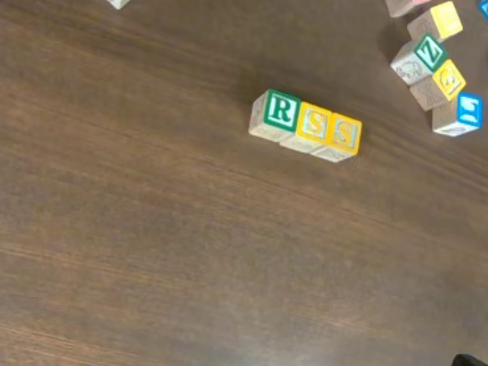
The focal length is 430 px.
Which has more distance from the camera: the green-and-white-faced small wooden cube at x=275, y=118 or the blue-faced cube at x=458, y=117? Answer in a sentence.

The blue-faced cube is the more distant one.

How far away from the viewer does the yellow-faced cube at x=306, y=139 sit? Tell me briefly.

Close to 14 in.

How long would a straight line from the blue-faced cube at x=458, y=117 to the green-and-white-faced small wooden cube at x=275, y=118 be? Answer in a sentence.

My estimate is 8 in.

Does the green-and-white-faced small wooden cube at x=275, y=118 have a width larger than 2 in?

nope

